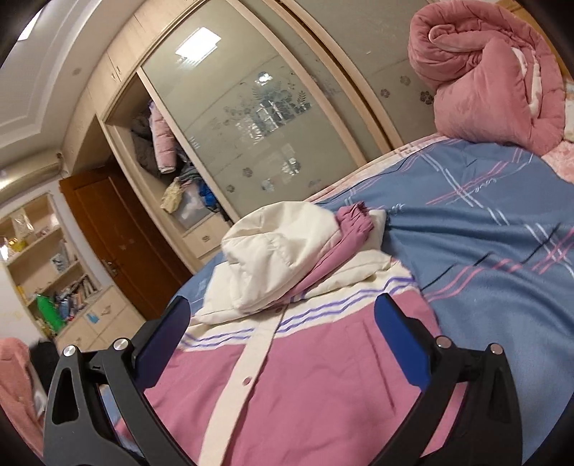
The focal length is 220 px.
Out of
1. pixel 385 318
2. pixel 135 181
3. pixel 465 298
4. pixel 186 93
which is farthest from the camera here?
pixel 135 181

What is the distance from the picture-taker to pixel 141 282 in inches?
73.25

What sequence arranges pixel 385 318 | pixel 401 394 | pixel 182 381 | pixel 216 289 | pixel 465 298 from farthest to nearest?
pixel 216 289 > pixel 182 381 > pixel 465 298 > pixel 401 394 > pixel 385 318

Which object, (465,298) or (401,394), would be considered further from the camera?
(465,298)

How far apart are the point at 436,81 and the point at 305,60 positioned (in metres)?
0.652

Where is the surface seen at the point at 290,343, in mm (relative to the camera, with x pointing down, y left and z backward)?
(156, -9, -286)

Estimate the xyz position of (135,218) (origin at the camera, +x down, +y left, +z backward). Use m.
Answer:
(-0.179, 1.681, -2.092)

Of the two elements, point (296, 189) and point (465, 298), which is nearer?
point (465, 298)

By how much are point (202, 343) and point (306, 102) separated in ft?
3.548

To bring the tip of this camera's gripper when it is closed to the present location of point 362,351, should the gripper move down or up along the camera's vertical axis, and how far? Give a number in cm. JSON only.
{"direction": "down", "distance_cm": 8.7}

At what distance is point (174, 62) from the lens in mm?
939

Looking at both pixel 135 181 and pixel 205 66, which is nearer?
pixel 205 66

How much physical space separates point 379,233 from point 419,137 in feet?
2.889

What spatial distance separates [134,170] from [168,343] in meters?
1.777

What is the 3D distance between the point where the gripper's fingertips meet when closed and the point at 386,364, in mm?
133

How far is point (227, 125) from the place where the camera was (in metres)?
1.083

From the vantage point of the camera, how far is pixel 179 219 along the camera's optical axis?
60.34 inches

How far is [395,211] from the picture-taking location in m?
0.446

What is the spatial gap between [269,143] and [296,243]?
0.856m

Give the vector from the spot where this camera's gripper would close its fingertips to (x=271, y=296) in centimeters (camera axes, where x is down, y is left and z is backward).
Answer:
(7.1, 2.2, -24.2)

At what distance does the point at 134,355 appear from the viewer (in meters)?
0.060

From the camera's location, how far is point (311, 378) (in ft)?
0.669

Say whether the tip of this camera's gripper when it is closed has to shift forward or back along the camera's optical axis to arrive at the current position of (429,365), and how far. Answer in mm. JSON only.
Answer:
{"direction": "back", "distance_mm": 75}

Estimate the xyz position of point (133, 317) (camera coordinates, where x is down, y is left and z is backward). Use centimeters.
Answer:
(68.2, 122.9, -140.2)

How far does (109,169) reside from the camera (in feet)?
6.308

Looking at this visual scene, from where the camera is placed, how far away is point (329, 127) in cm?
98.9

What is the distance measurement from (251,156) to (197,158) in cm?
34.3
